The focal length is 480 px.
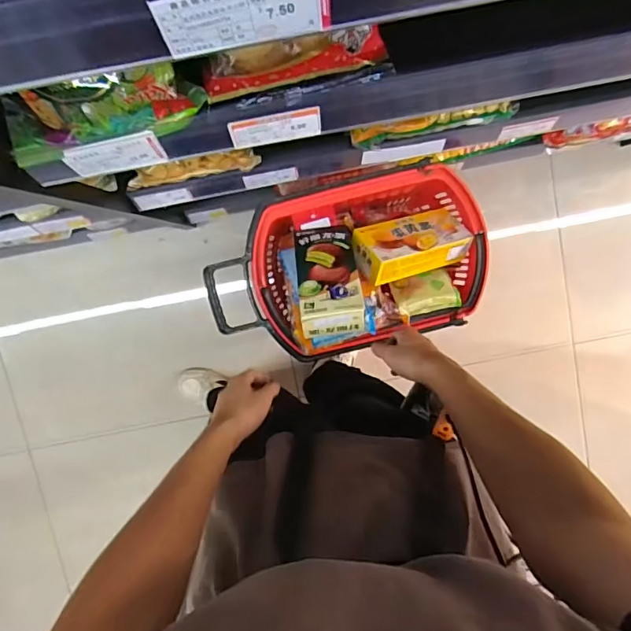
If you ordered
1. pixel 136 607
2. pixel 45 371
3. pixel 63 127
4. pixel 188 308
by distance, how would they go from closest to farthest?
1. pixel 136 607
2. pixel 63 127
3. pixel 45 371
4. pixel 188 308

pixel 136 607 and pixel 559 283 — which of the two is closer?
pixel 136 607

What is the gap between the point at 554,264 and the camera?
1347 millimetres

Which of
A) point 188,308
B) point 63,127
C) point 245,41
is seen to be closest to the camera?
point 245,41

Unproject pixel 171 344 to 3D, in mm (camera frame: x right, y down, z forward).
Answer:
(-443, 89, 1476)

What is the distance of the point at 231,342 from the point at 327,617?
1.322 metres

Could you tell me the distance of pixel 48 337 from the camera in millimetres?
1286

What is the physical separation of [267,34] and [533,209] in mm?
1293

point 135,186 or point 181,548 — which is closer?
point 181,548

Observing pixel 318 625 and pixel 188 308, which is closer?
pixel 318 625

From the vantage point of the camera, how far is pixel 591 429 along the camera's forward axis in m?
1.407

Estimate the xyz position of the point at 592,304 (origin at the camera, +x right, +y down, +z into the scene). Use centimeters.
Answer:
(78.0, -3.0, 134.9)

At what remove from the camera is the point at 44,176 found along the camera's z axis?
0.522 m

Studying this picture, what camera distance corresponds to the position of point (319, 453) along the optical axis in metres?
0.514

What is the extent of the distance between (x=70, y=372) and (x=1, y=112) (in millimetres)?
1008

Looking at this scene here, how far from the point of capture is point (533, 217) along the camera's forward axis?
139.3 centimetres

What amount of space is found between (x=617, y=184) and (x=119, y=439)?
5.357ft

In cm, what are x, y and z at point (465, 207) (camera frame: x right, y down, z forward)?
(30.3, -21.9, 96.9)

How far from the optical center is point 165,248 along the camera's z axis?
4.306ft

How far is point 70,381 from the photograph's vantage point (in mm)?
1348

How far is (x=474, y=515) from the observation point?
0.439 m

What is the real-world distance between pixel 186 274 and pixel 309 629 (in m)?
1.218

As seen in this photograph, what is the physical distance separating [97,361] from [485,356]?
3.767 feet
